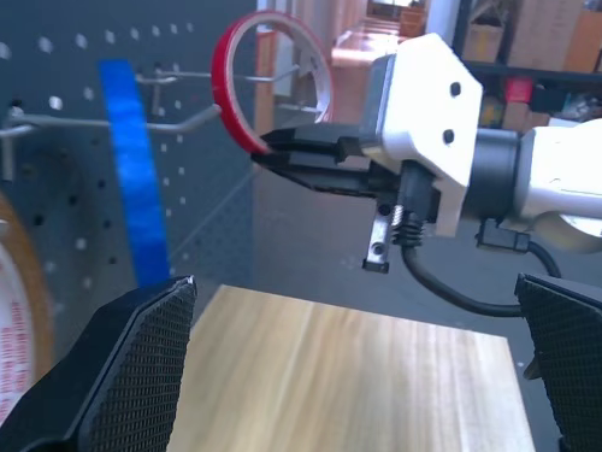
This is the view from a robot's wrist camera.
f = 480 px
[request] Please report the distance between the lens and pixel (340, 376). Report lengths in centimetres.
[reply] 37.1 centimetres
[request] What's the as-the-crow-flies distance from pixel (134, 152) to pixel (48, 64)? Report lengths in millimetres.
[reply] 132 millimetres
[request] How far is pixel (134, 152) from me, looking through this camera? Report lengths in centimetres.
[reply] 16.0 centimetres
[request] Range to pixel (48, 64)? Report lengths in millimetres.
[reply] 251 millimetres
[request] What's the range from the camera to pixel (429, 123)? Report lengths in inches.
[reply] 7.8 inches
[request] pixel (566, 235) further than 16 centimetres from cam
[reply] Yes
